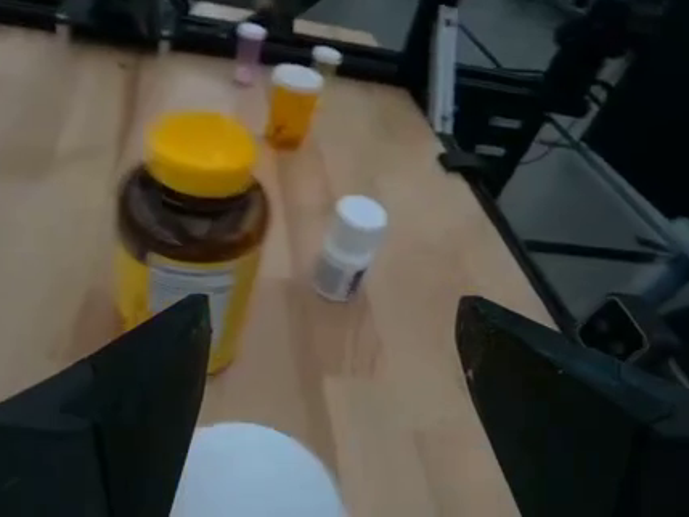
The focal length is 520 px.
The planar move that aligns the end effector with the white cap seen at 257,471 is 0.8 in left and 1.7 in down.
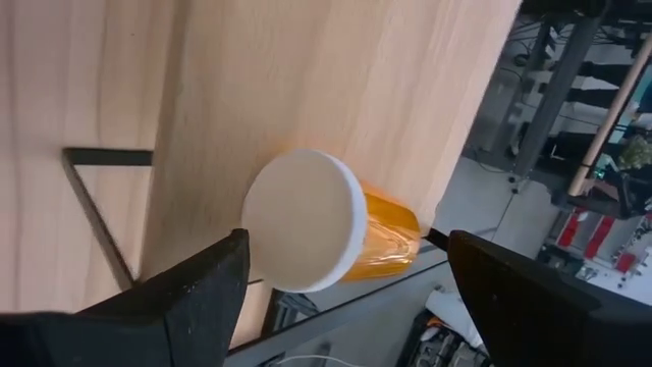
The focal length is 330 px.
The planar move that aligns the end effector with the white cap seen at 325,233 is 0.4 in left and 0.2 in up.
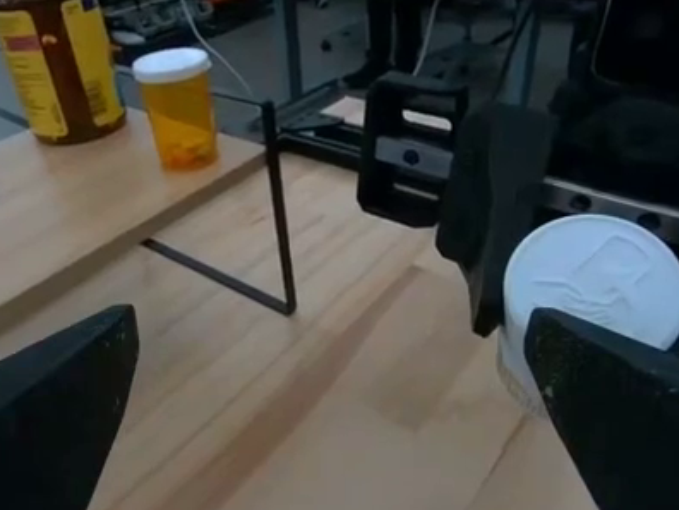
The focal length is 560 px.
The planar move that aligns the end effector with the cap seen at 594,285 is 2.3 in right and 0.1 in up.
